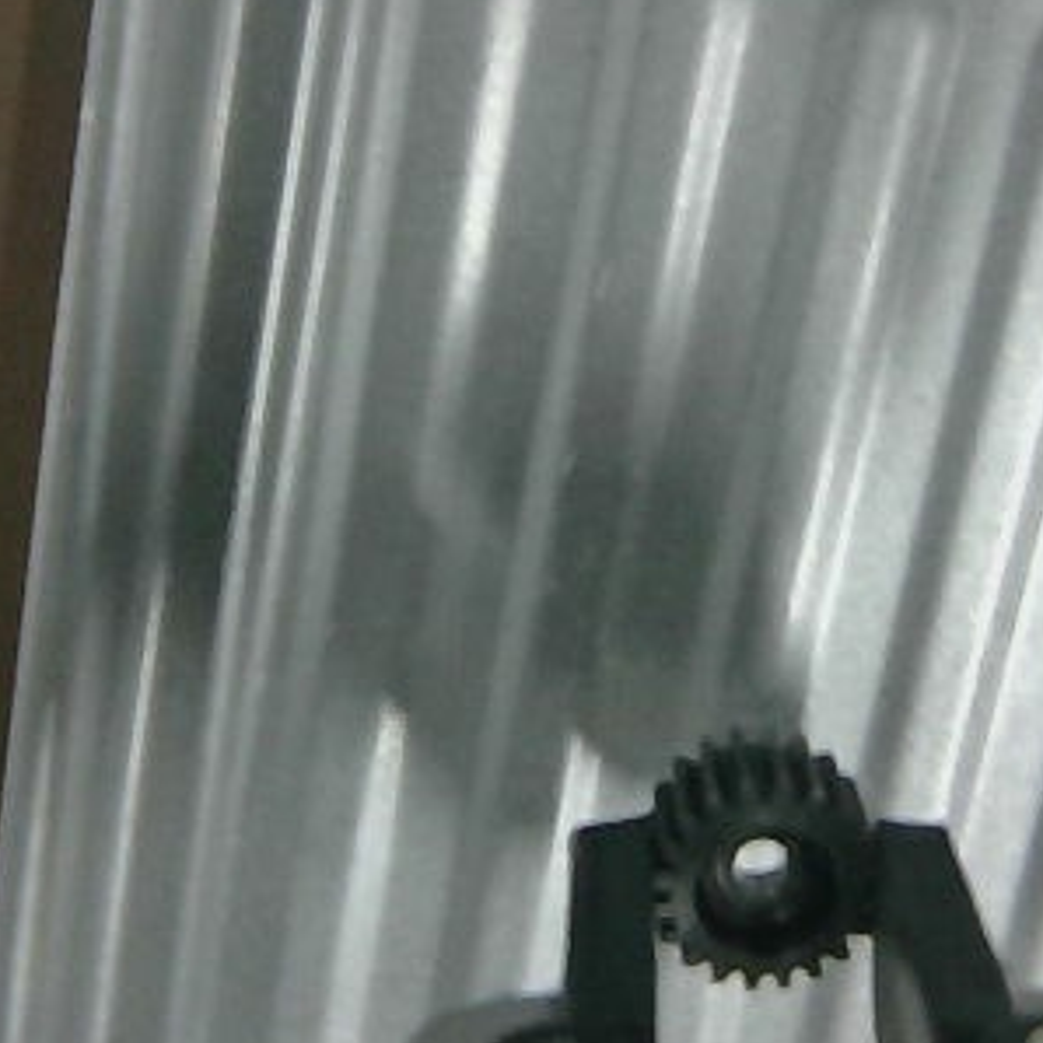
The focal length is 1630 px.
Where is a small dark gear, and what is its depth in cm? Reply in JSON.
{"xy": [761, 824], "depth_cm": 15.3}
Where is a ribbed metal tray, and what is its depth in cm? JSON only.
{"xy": [978, 211], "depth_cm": 16.1}
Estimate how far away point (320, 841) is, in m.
0.17
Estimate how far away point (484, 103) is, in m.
0.15
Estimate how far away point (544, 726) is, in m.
0.17
